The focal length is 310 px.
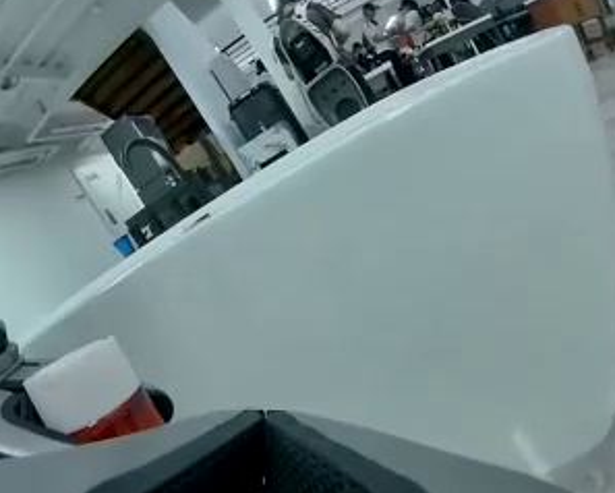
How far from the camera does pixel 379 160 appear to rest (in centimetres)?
23.7

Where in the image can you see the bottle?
[94, 392]

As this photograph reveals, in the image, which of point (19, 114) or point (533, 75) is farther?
point (19, 114)

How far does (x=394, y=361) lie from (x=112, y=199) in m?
5.66

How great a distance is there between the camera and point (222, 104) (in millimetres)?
3706

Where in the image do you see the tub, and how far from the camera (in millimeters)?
(429, 259), 261 millimeters

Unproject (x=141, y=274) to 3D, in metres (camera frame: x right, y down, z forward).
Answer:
(-0.159, 0.027, 0.275)

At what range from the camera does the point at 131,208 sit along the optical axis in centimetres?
507.3

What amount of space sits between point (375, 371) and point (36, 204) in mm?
5045

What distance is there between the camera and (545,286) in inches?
10.48

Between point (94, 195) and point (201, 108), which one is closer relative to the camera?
point (201, 108)

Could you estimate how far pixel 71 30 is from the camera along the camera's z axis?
2.32m

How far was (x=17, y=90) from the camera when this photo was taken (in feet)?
8.03

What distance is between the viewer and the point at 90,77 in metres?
3.16

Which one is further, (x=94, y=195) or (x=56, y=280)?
(x=94, y=195)

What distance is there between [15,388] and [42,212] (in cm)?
496.1

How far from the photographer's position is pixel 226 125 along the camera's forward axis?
343.7 cm

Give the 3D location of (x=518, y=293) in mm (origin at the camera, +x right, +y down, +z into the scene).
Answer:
(199, 42, 270)

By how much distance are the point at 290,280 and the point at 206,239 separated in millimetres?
82
